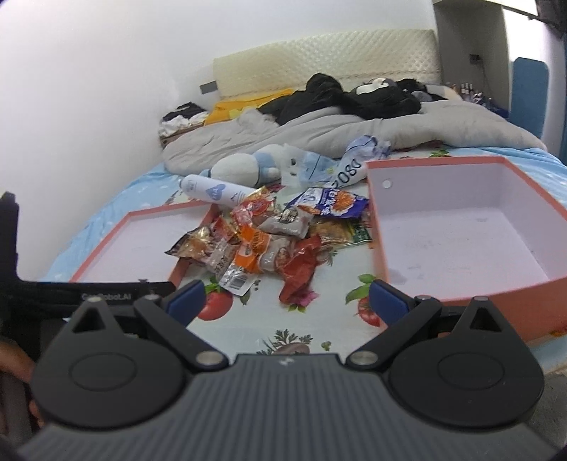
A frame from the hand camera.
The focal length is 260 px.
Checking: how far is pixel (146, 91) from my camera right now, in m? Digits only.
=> 1.708
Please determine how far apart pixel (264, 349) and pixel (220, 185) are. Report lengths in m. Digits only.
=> 0.407
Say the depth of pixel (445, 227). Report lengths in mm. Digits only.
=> 436
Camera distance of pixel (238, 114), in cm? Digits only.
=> 170.1
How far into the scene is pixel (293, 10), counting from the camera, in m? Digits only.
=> 1.589
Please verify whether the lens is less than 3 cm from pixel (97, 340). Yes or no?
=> No.
